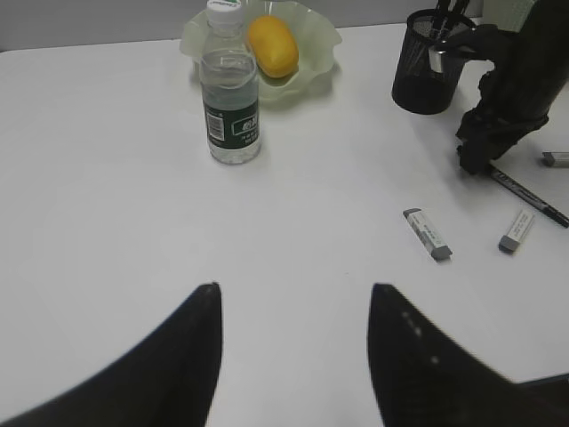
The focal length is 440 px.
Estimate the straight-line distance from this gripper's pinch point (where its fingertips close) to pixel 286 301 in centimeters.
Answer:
26.3

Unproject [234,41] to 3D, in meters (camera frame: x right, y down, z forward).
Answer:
(-0.046, -0.143, 0.399)

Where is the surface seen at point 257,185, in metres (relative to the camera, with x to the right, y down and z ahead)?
(-0.029, -0.015, 0.469)

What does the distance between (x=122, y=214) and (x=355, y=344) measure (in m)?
0.255

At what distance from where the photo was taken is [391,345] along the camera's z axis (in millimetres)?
97

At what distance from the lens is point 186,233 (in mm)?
423

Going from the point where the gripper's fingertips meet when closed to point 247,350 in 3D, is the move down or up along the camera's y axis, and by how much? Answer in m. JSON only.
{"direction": "down", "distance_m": 0.088}

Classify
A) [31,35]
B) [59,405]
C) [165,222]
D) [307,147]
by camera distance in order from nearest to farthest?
[59,405], [165,222], [307,147], [31,35]

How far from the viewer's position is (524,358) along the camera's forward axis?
0.351 metres

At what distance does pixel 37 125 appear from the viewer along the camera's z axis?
525 millimetres

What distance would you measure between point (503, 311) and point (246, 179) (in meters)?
0.275

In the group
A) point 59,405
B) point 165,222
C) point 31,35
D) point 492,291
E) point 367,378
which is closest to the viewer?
point 59,405

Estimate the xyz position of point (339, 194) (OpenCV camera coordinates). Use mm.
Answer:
(58, -5, 463)

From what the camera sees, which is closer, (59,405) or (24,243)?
(59,405)

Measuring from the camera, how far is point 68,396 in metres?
0.069

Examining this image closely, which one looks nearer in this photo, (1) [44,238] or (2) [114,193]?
(1) [44,238]

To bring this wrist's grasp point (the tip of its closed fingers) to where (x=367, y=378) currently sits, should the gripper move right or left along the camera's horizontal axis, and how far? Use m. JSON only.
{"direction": "right", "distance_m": 0.061}

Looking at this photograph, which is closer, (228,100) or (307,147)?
(228,100)

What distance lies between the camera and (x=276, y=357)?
0.345 metres

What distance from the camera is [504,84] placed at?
1.293 ft

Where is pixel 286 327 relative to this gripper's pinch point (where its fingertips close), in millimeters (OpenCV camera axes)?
(0, 74, 241)

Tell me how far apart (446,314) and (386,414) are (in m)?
0.299

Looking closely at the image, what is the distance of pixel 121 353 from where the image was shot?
1.128 ft

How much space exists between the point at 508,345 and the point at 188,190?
0.327 meters

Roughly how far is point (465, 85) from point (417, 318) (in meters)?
0.584

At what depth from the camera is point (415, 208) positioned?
447 millimetres

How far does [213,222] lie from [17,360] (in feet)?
0.633
